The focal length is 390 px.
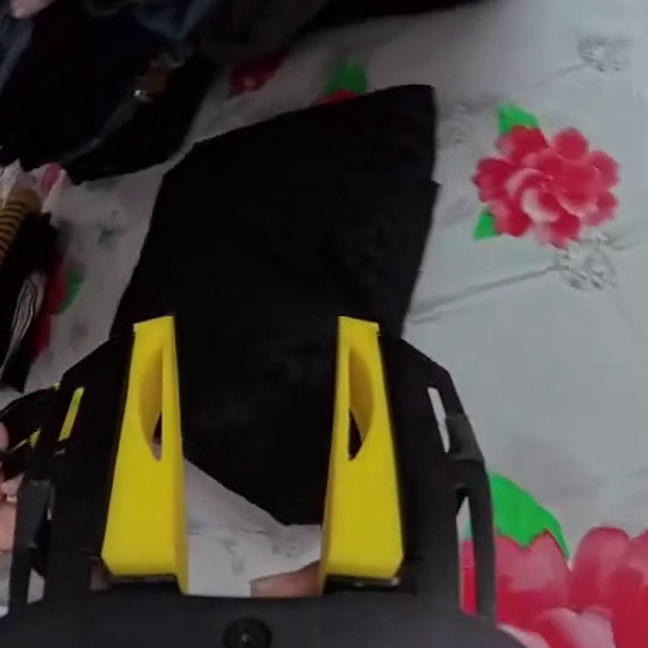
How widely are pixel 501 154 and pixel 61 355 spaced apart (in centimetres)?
56.6

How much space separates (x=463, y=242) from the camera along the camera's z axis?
0.230 meters

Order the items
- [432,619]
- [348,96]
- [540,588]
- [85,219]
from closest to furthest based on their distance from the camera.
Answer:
[432,619], [540,588], [348,96], [85,219]

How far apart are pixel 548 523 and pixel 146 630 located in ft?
0.633

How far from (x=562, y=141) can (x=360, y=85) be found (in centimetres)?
17.1

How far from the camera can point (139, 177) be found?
1.552ft

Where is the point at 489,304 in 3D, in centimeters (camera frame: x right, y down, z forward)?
(9.2, -1.1, 21.4)

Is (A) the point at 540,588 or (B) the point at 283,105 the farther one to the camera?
(B) the point at 283,105

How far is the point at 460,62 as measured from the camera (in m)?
0.255

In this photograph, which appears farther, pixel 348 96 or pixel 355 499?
pixel 348 96

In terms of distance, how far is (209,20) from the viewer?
323 mm

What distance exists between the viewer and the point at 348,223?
260 millimetres

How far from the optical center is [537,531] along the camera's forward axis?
0.554 feet

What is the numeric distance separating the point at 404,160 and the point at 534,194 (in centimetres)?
8.6

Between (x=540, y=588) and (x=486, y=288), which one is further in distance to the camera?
(x=486, y=288)

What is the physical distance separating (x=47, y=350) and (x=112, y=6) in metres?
0.491

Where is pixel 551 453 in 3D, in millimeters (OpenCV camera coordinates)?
(115, 62, 178)

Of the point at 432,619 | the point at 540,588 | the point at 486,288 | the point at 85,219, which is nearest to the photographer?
the point at 432,619

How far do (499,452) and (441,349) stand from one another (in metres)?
0.064

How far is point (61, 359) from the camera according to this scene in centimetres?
47.5

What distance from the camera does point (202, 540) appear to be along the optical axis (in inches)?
10.59

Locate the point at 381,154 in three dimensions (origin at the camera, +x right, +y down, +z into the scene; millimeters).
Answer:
(43, -115, 261)

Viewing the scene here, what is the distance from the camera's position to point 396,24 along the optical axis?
0.295m
